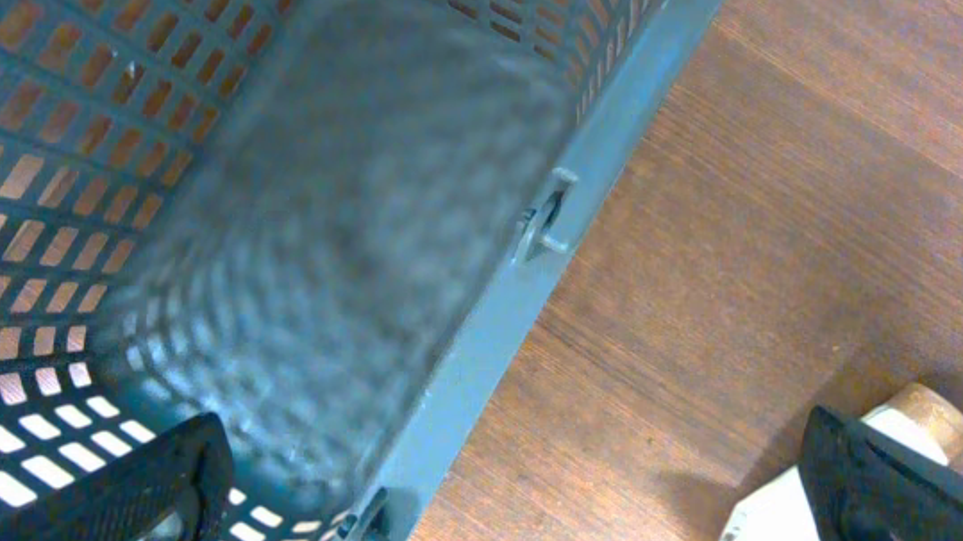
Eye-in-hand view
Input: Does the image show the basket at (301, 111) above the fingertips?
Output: Yes.
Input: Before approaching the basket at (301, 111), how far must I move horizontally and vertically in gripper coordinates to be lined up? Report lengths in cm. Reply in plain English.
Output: The sideways and vertical offset from the gripper's axis to the basket at (301, 111) is 16.2 centimeters left and 3.2 centimeters down.
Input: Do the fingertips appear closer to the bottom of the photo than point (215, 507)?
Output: No.
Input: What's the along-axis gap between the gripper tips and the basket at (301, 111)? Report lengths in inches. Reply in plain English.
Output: The approach depth from the fingertips to the basket at (301, 111) is about 13.8 inches.
